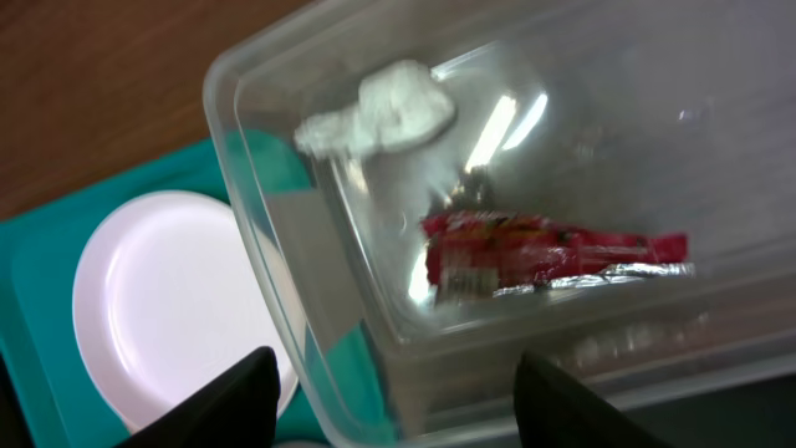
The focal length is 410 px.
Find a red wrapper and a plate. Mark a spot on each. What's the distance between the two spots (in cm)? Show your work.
Red wrapper: at (495, 250), depth ≈ 23.9 cm
Plate: at (172, 317), depth ≈ 30.1 cm
Offset in the image plane ≈ 23.3 cm
Depth offset = 30.1 - 23.9 = 6.2 cm
Total distance = √(offset in the image plane² + depth offset²) = √(23.3² + 6.2²) = 24.1 cm
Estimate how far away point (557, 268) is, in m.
0.226
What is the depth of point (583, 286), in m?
0.241
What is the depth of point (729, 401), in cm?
23.3
